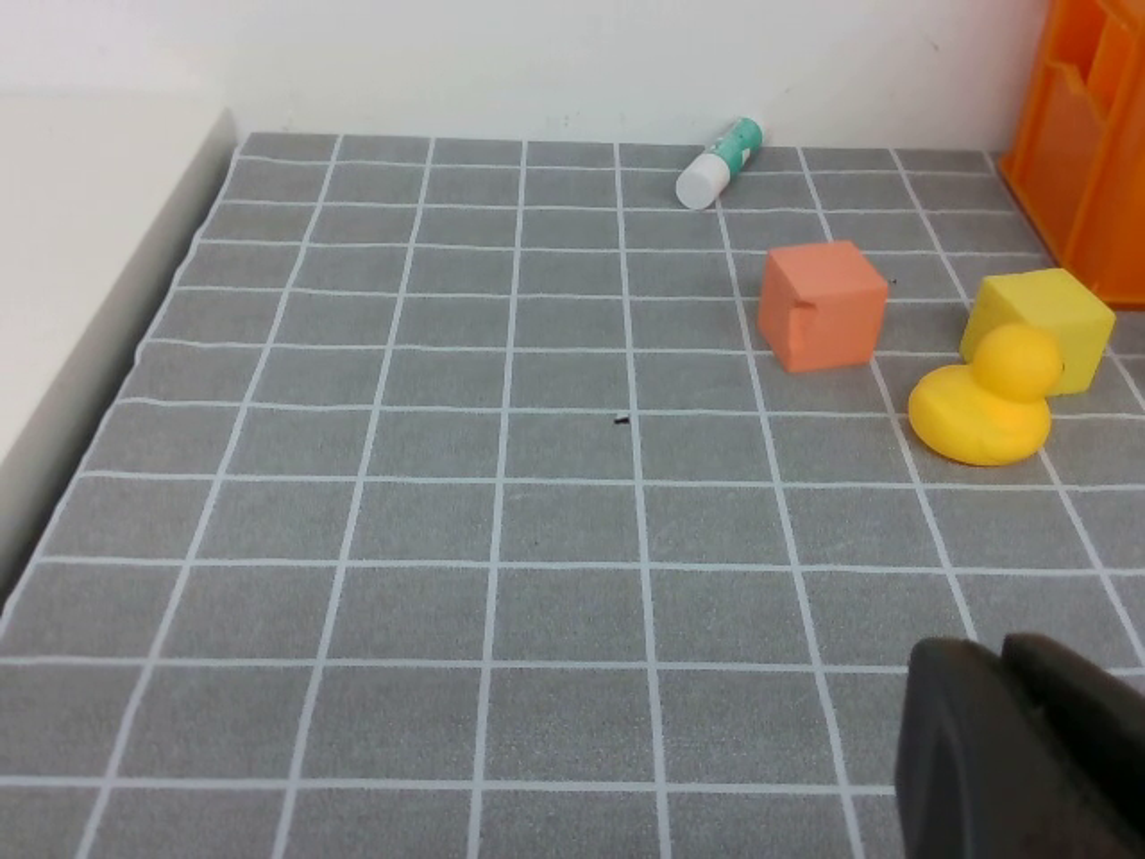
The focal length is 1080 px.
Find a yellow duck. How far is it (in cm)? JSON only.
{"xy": [979, 410], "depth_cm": 38.2}
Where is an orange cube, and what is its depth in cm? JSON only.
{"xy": [825, 296], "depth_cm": 40.7}
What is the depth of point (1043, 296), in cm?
41.1
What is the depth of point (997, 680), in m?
0.099
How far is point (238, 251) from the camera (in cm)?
49.1
